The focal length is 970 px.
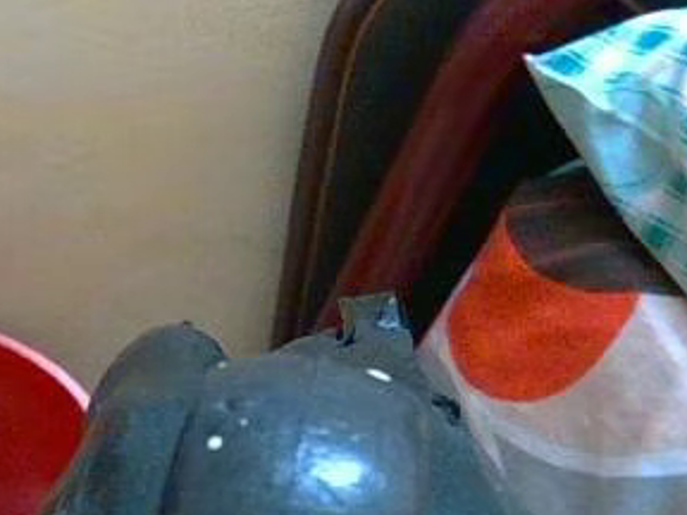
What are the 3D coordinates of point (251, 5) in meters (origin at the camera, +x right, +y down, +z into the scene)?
(-0.058, -0.157, 0.615)

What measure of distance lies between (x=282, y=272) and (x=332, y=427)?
65.3cm

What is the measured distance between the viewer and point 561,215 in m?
0.530

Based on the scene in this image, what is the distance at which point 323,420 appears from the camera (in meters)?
0.062

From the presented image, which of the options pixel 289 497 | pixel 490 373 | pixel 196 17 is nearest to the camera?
pixel 289 497

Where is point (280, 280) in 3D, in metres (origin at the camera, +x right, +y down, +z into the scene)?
(-0.049, 0.017, 0.760)

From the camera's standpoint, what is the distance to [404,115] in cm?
61.4

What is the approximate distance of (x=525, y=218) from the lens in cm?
54.4

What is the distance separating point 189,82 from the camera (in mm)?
635

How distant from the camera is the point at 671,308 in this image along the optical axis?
18.51 inches

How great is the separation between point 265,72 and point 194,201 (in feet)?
0.357

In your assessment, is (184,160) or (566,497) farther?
(184,160)

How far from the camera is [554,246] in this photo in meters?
0.522

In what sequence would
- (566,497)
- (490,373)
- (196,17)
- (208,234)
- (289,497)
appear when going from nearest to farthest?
(289,497) → (566,497) → (490,373) → (196,17) → (208,234)

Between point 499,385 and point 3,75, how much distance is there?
35.2cm

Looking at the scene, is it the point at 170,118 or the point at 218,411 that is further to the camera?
the point at 170,118

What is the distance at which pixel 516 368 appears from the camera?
1.720ft

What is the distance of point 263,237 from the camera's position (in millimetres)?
732

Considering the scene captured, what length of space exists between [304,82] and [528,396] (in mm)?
266

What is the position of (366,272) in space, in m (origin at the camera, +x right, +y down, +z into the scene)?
(0.013, 0.010, 0.622)

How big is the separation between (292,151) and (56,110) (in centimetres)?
16.7

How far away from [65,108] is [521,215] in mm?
293

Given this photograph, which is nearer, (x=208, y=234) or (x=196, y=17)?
(x=196, y=17)
